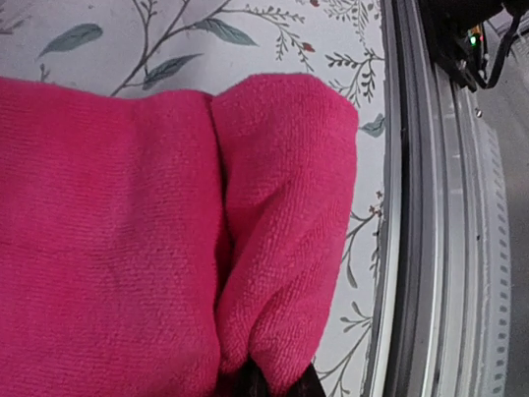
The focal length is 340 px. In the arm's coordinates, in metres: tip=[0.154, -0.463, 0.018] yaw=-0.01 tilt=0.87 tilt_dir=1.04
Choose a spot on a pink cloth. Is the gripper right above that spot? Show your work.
Pink cloth: pixel (155, 238)
Going straight down, the gripper lands at: (253, 364)
Error right in the image ≈ -0.039 m
Error up in the image ≈ 0.039 m
Image right, in the arm's axes = (cos(yaw), sin(yaw)) = (cos(-0.01), sin(-0.01)) = (1.000, -0.010)
Image up, in the arm's axes = (-sin(yaw), cos(yaw)) = (0.010, 1.000)
Move = error right · image right + error up · image up = -0.039 · (1.000, -0.010) + 0.039 · (0.010, 1.000) = (-0.039, 0.039) m
New position = tip + move = (0.154, -0.463) + (-0.039, 0.039) = (0.115, -0.424) m
Distance to move = √((-0.039)² + 0.039²) = 0.055 m
Lined up (within 0.02 m)? 0.055 ≥ 0.02, so no
